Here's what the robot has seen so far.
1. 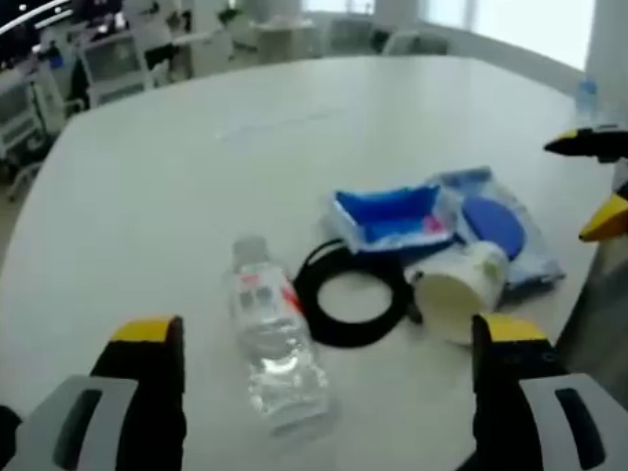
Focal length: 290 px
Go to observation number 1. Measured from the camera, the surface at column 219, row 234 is 330 millimeters away.
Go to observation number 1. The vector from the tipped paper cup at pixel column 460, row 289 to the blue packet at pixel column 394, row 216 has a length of 125 millimeters.
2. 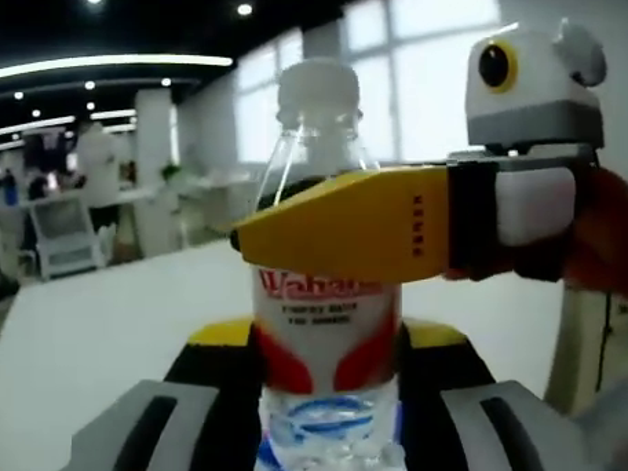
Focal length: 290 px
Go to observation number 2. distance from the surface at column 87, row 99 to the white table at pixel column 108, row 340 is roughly 5988 millimeters
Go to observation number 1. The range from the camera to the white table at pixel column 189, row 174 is 426 millimeters.
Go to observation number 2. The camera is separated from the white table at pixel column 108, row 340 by 503 millimeters.
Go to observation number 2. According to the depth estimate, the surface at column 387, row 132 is 2605 millimeters from the camera.
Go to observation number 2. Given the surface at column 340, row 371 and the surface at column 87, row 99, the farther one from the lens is the surface at column 87, row 99.
